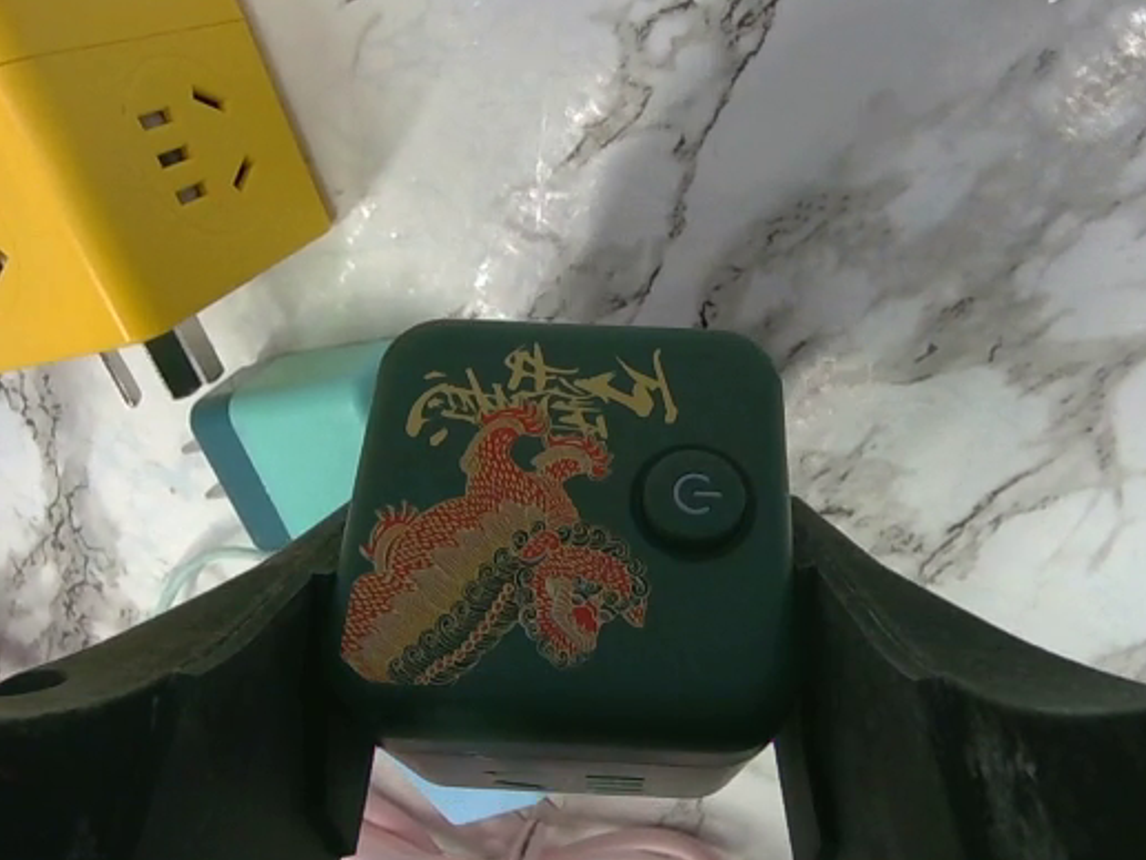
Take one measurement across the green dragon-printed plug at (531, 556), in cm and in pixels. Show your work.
True size ≈ 5.2 cm
Endpoints: (343, 549), (791, 567)
Size in the image = √((791 − 343)² + (567 − 549)²) = 448 px
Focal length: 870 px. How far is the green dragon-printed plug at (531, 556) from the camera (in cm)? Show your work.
Depth = focal length × true size / size in the image = 870 × 5.2 / 448 = 10.1 cm
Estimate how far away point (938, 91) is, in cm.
14.6
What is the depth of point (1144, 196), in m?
0.146
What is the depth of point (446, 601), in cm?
9.7
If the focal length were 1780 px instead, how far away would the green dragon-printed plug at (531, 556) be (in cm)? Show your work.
Depth = focal length × true size / size in the image = 1780 × 5.2 / 448 = 20.7 cm
